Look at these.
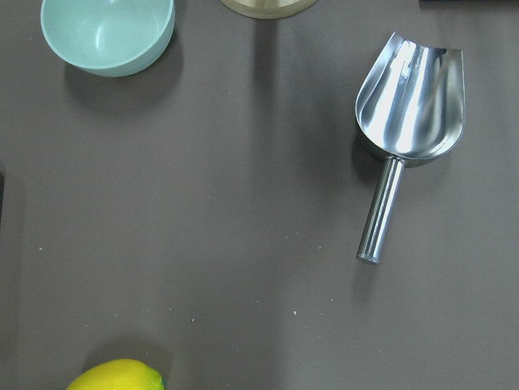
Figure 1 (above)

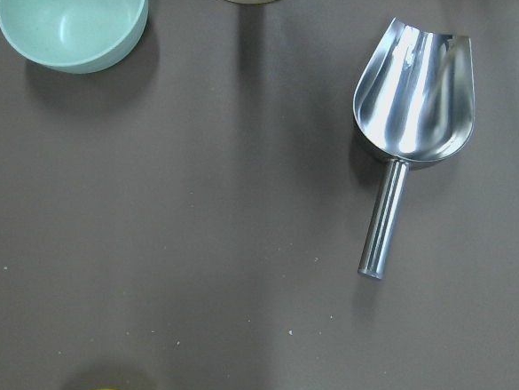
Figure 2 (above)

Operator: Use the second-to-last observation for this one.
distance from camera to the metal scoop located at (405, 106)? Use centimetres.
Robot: About 36.0 cm from the camera.
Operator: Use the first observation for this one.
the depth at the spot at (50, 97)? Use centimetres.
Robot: Approximately 41.5 cm.
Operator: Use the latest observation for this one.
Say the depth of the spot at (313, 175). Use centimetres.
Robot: Depth: 37.1 cm.
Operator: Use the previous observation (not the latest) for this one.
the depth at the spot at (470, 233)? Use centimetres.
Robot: Depth: 35.3 cm.
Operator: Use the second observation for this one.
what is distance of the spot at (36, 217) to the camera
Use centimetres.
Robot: That's 37.9 cm.
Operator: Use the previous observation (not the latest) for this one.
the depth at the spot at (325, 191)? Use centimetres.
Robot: That's 37.1 cm.
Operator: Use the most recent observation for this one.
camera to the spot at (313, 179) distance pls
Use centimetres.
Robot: Roughly 37.0 cm.
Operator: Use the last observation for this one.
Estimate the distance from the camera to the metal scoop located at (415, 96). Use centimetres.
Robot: 35.8 cm from the camera.
